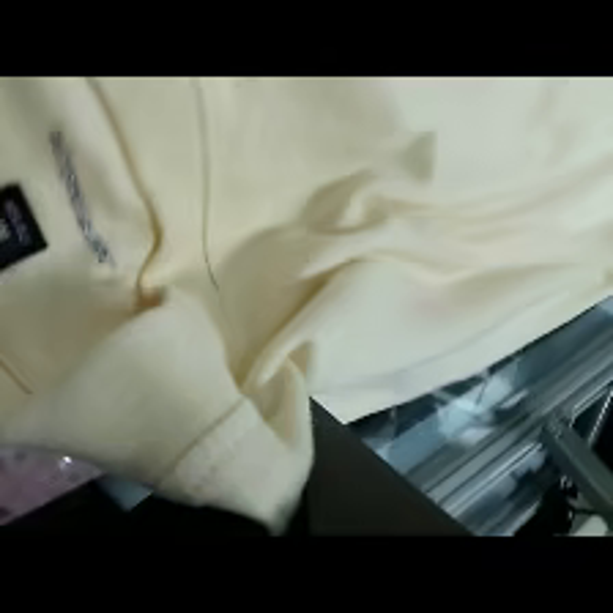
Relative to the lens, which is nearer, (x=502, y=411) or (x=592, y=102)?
(x=592, y=102)

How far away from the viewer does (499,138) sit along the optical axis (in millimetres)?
313

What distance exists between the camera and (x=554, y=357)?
1.679ft

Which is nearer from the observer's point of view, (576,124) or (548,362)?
(576,124)

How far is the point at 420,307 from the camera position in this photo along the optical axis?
334 millimetres

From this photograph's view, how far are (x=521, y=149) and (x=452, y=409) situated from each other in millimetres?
175

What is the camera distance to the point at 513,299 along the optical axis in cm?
39.0

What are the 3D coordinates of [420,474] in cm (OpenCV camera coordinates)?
(9.3, 11.0, 45.6)

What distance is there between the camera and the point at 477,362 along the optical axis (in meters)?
0.404

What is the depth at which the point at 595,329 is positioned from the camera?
1.798ft

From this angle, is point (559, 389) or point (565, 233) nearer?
point (565, 233)

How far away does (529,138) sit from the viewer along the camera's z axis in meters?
0.332

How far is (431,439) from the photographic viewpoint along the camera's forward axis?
43.4cm

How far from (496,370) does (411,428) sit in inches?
3.28

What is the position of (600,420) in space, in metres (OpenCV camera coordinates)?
(0.307, 0.100, 0.640)

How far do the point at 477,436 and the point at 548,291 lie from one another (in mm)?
130

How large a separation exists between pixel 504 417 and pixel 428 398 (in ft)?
0.483

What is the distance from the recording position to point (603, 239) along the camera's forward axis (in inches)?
17.59

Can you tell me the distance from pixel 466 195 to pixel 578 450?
1.062 ft

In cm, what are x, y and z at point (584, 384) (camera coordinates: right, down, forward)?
(27.0, 6.1, 59.4)
